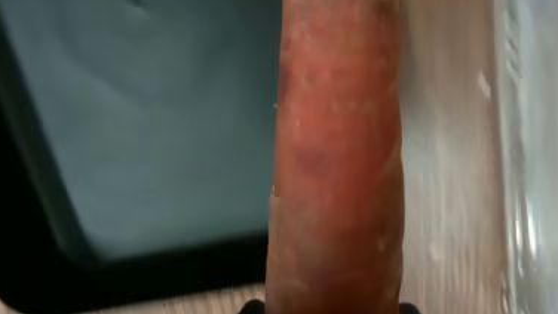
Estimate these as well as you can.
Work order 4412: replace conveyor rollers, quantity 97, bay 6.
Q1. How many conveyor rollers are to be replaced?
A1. 97 rollers

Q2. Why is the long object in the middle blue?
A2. It isn't blue; it's reddish-orange.

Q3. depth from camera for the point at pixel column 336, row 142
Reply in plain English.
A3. I'd estimate 7.7 cm.

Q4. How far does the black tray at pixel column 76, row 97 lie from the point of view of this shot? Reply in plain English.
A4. I'd estimate 25.3 cm.

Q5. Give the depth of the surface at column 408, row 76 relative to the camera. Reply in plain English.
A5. Somewhere near 22.7 cm.

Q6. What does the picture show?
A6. A blurry close-up of a long reddish-orange object, possibly a carrot or sausage, above a dark tray and a wooden surface, with something clear and shiny at the right.

